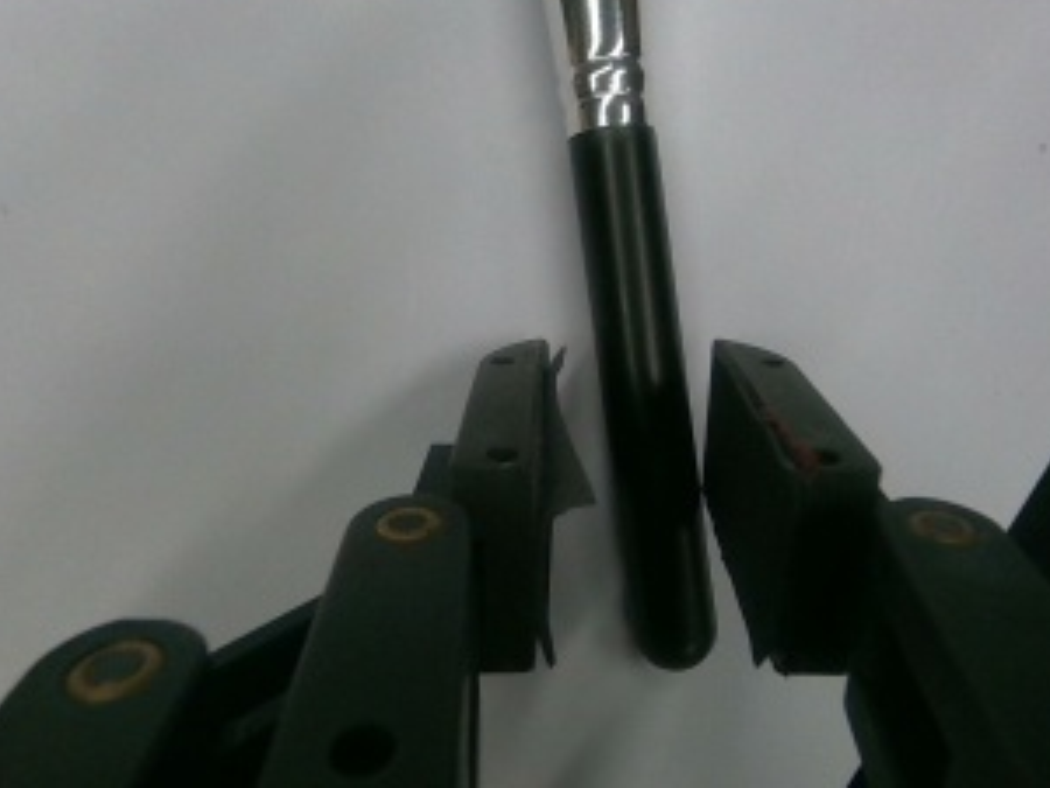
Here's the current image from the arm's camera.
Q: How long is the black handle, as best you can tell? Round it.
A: 7 centimeters
